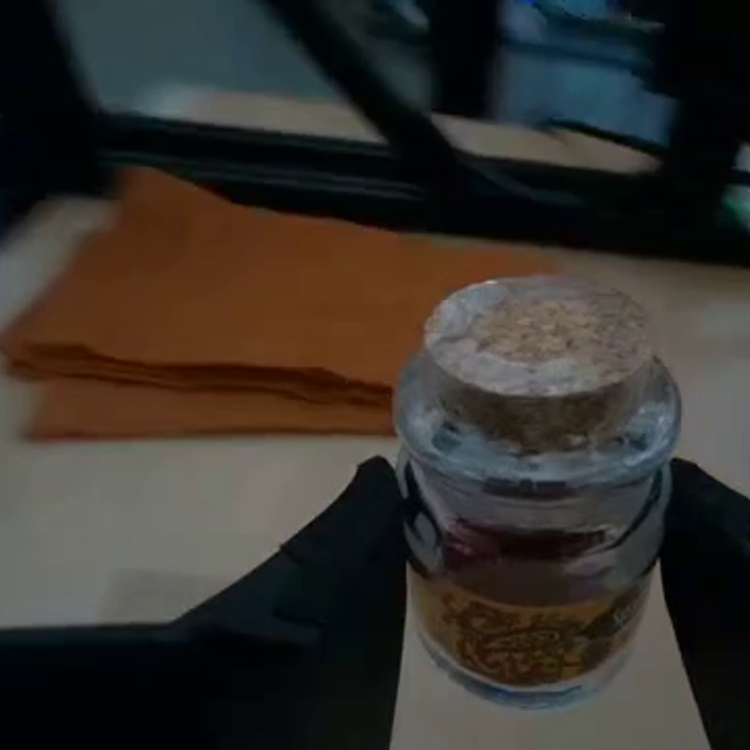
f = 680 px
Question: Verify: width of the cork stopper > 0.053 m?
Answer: Nope.

